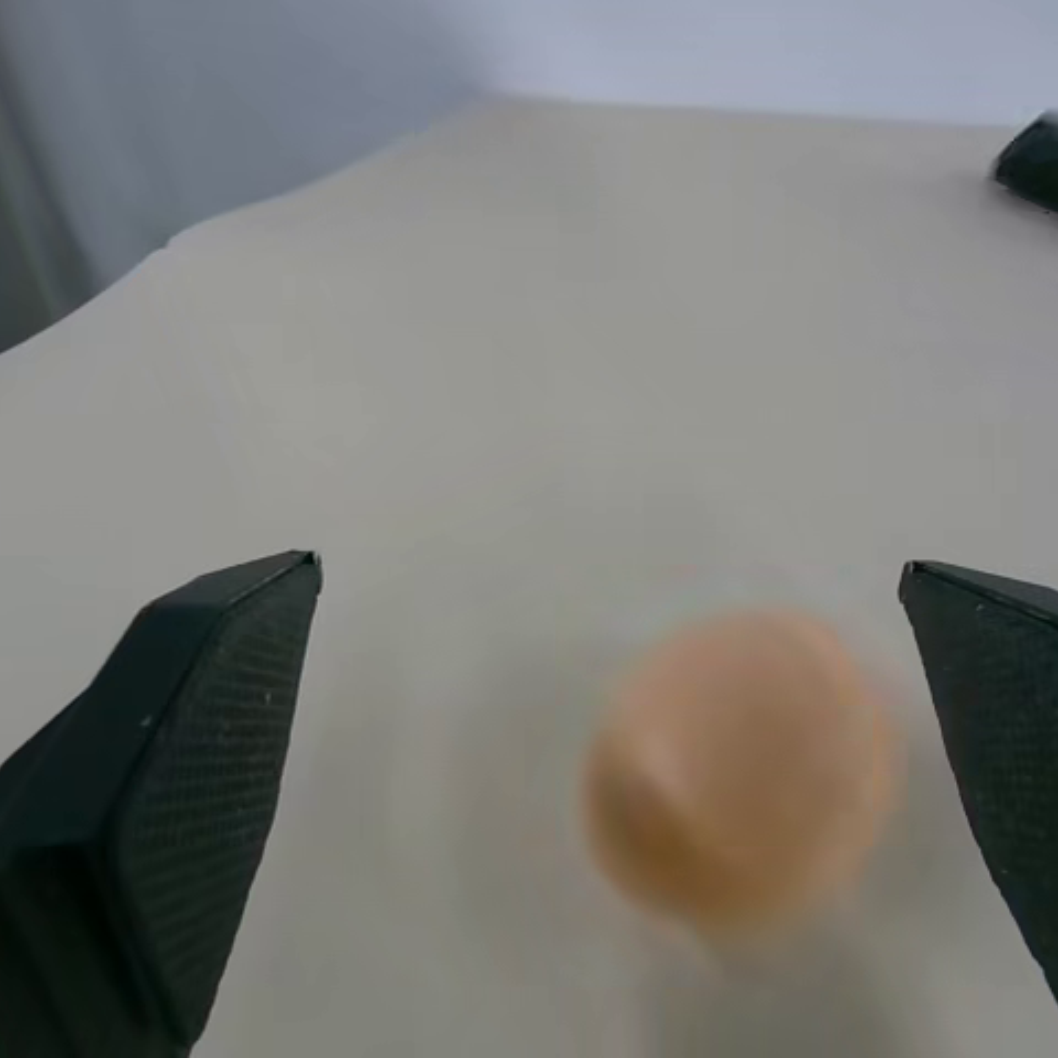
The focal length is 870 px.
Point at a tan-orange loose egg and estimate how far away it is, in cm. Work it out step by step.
Pixel: (739, 768)
Endpoints: (642, 660), (834, 891)
Span in pixels = √((834 − 642)² + (891 − 660)²) = 300 px
Actual span ≈ 4.4 cm
Distance = focal length × actual span / span in pixels = 870 × 4.4 / 300 = 12.8 cm
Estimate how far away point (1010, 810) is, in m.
0.080
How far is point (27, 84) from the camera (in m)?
0.892
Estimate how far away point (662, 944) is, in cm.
12.3
